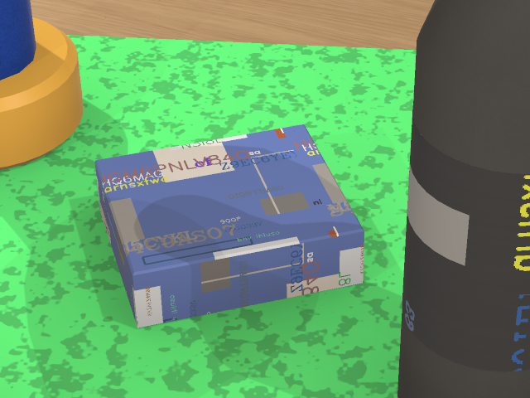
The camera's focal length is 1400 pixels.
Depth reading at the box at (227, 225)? Depth: 0.520 meters.
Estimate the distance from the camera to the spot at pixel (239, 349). The camera is 0.504 meters from the spot at pixel (239, 349).
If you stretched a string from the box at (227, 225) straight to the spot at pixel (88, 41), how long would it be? The distance is about 0.198 meters.
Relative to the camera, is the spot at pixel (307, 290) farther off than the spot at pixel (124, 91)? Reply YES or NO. NO
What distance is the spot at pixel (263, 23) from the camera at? I'd estimate 0.697 meters.
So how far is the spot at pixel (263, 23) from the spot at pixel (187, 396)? Around 0.264 meters, point to point.
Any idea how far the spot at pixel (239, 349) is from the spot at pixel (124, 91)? ~0.184 meters
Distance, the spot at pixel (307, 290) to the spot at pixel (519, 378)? Close to 0.111 meters.
